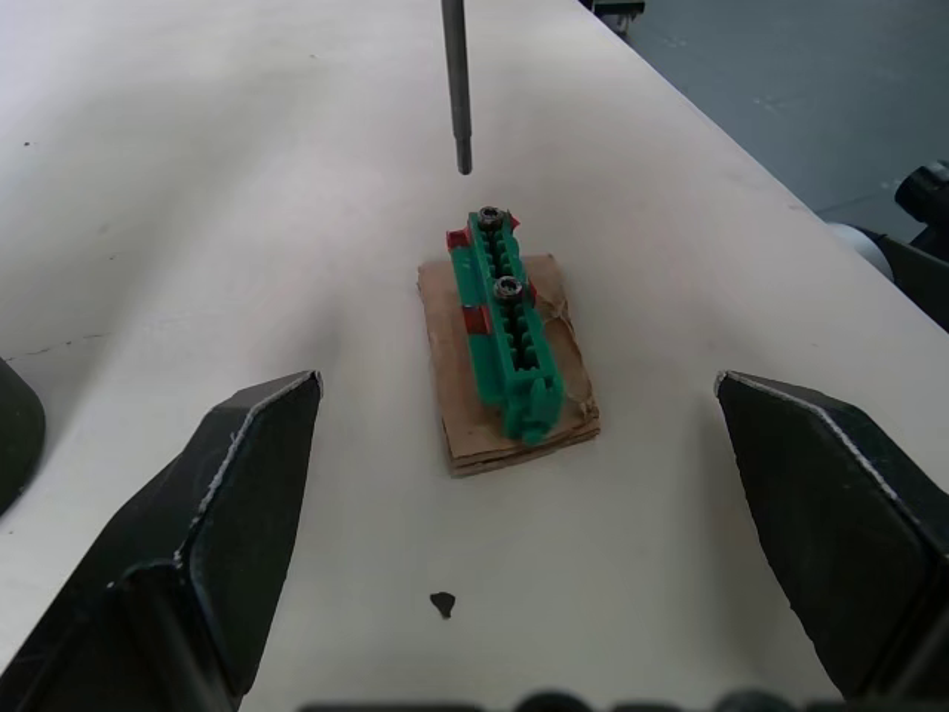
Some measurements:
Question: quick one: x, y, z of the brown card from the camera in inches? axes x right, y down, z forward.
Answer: (0.0, 0.6, 3.9)

